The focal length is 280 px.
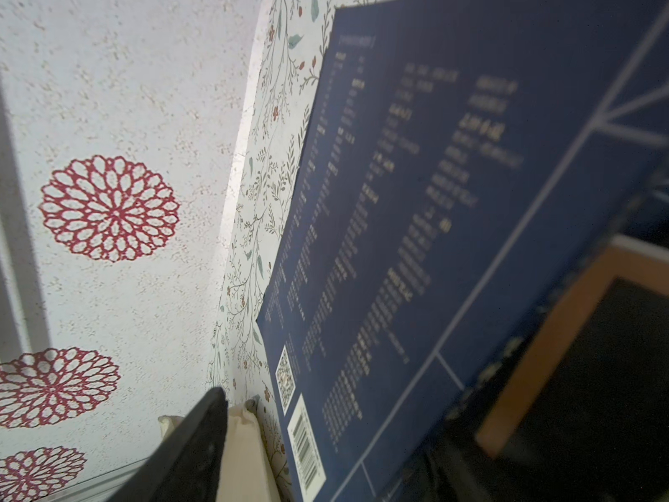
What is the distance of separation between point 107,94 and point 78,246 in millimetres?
220

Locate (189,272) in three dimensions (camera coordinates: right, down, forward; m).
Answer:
(-0.286, 0.038, 0.534)

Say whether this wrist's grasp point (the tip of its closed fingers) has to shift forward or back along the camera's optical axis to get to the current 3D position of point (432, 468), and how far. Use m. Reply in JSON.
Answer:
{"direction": "back", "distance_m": 0.018}

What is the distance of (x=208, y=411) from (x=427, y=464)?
6.3 centimetres

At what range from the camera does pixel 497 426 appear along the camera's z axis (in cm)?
8.2

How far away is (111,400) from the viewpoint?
23.58 inches

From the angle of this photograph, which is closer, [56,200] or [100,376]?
[56,200]

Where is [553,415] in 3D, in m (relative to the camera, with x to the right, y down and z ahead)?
(0.054, 0.038, 0.073)

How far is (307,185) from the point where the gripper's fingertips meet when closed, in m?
0.112

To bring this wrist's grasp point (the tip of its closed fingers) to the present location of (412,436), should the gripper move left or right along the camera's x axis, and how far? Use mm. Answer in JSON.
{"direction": "right", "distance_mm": 27}

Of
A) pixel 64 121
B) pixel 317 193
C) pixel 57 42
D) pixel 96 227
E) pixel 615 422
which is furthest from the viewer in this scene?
pixel 96 227

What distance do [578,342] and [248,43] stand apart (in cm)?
46.5

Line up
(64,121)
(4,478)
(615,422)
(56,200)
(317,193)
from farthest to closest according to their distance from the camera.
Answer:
(4,478), (56,200), (64,121), (317,193), (615,422)

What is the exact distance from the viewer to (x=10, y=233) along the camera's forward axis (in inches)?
13.93

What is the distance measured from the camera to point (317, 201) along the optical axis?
0.154 meters

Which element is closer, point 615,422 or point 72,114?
point 615,422

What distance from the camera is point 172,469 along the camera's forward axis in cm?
6.0

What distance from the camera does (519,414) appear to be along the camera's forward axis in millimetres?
78

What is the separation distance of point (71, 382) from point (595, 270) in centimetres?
76.9

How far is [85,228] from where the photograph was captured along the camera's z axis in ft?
1.314

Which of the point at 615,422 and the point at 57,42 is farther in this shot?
the point at 57,42

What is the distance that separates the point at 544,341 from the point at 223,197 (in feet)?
1.630

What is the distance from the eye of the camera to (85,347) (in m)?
0.502

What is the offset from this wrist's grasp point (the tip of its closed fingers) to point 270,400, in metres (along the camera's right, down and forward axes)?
(-0.078, 0.128, 0.262)

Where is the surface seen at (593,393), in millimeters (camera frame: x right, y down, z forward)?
(58, 30, 67)

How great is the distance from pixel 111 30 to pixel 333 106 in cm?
34.6

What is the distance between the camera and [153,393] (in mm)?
654
